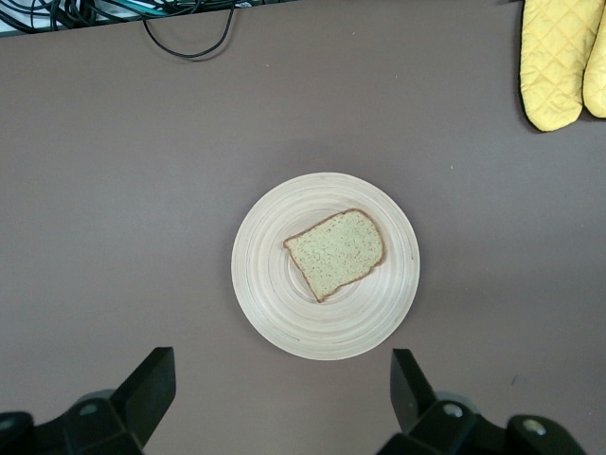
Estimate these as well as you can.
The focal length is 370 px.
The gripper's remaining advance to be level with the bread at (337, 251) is 42.9 centimetres.
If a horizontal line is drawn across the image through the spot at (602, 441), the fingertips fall above it.
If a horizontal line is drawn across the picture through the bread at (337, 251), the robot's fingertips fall below it.
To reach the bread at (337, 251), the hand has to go right.
